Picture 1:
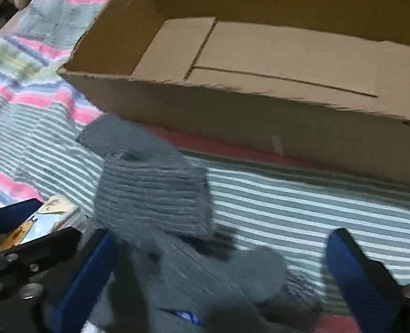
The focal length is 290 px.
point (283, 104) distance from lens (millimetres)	112
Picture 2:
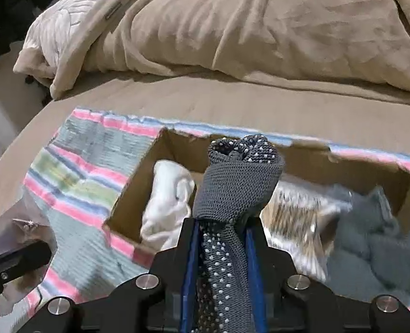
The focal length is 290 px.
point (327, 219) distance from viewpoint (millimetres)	218
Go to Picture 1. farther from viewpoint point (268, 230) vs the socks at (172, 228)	point (268, 230)
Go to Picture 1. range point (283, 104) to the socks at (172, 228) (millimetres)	66
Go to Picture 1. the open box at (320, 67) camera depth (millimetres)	185
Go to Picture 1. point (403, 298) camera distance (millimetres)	64
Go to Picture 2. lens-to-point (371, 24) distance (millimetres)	320
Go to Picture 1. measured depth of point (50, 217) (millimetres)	161
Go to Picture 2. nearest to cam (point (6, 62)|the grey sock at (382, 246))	grey sock at (382, 246)
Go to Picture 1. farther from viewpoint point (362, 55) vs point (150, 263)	point (362, 55)
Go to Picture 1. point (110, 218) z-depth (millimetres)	126
